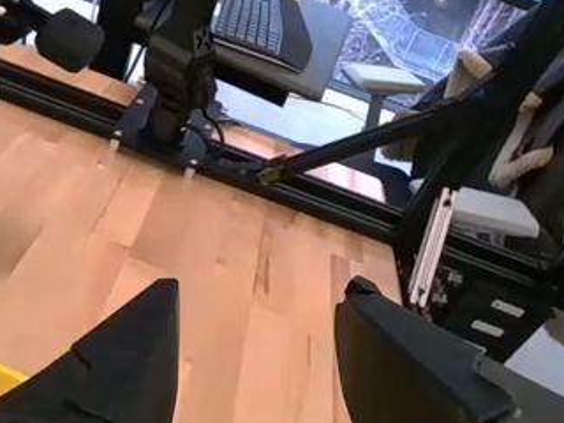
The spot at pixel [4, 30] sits 39.9 cm from the camera.
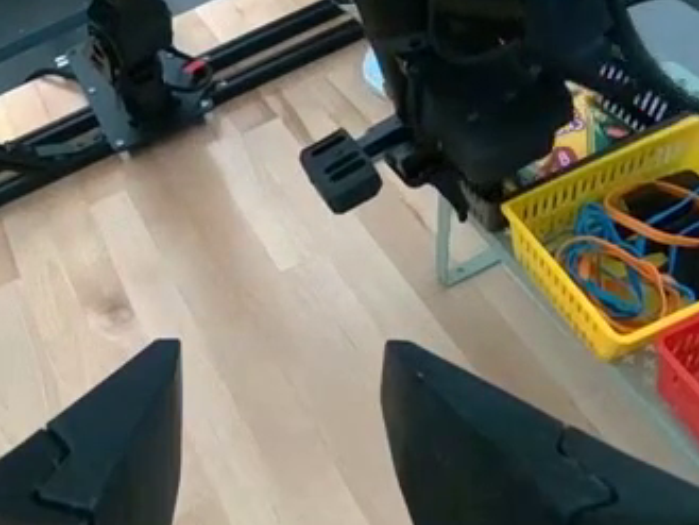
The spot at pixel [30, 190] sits 73.4 cm from the camera.
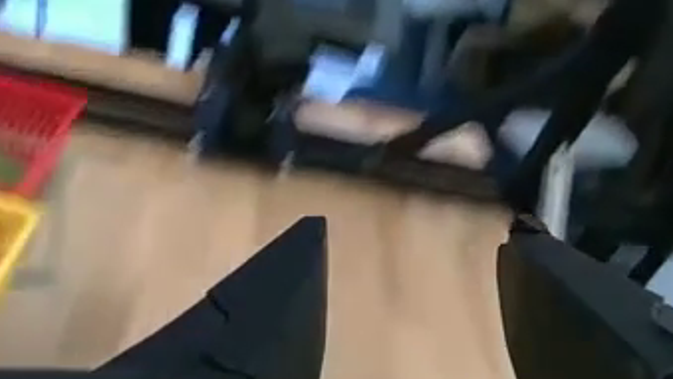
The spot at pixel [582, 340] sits 7.5 cm from the camera.
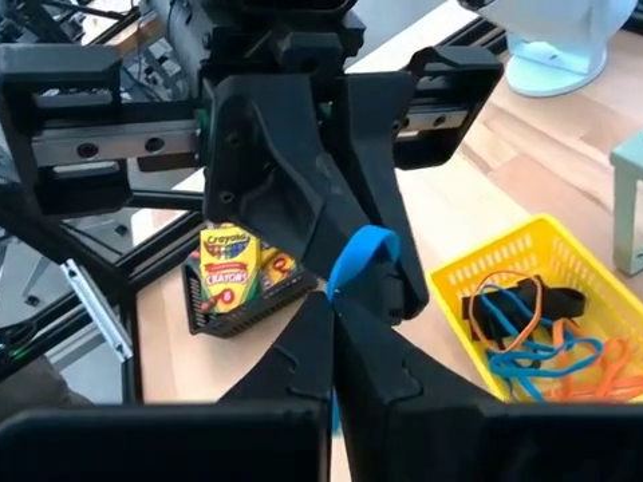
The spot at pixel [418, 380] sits 6.6 cm from the camera.
